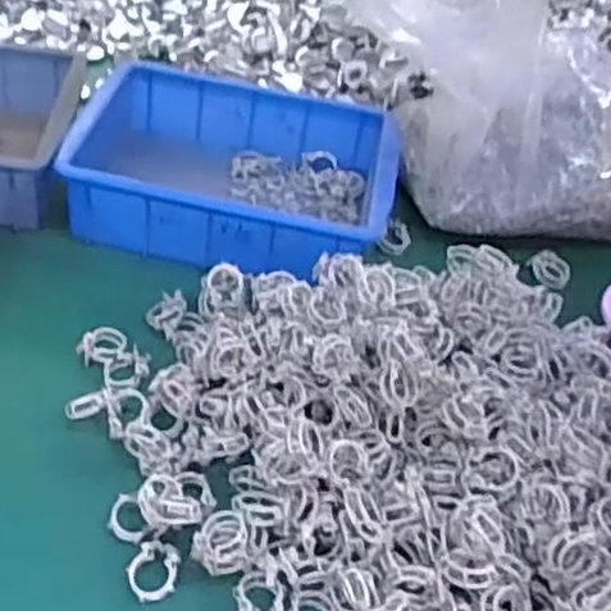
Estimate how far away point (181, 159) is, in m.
0.637
